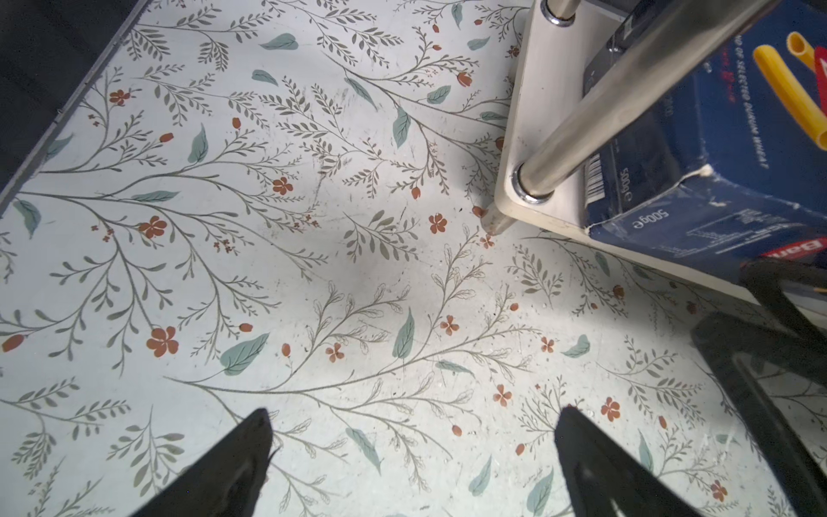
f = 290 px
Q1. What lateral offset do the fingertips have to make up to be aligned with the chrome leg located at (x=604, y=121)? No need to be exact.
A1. 0.08 metres right.

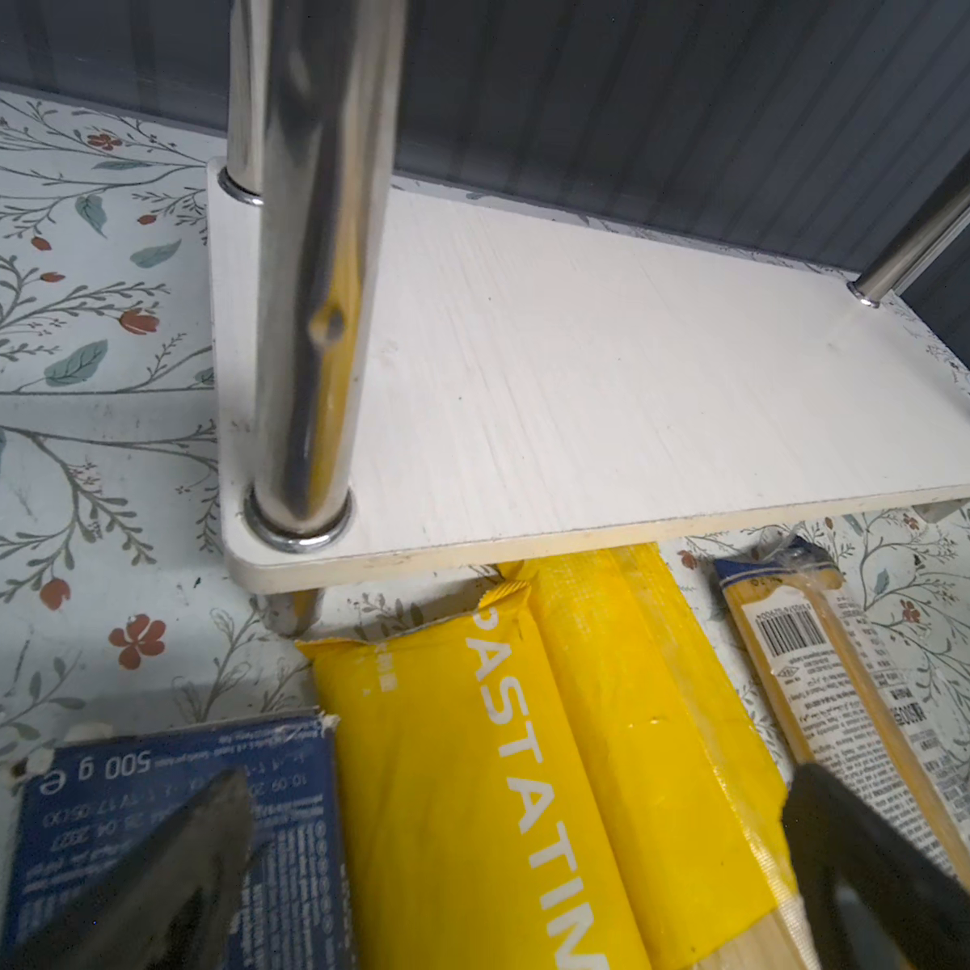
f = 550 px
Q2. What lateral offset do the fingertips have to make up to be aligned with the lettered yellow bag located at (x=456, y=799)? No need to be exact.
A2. 0.02 metres left.

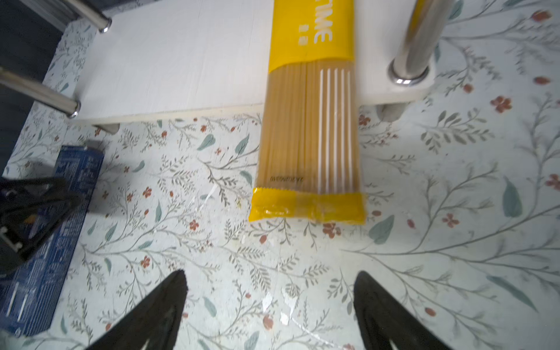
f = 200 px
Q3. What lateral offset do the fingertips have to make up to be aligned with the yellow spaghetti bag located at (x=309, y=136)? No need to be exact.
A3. 0.03 metres right.

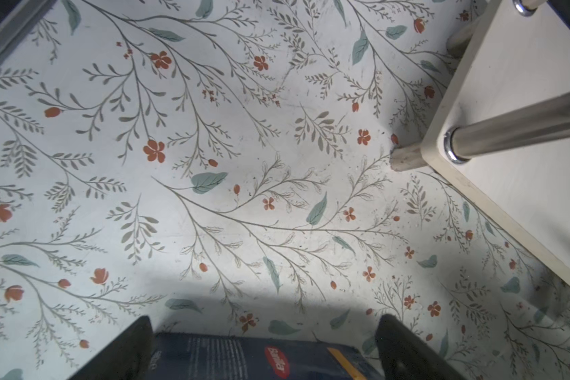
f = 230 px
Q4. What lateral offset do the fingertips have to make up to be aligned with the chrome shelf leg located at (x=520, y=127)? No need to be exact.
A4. 0.16 metres right.

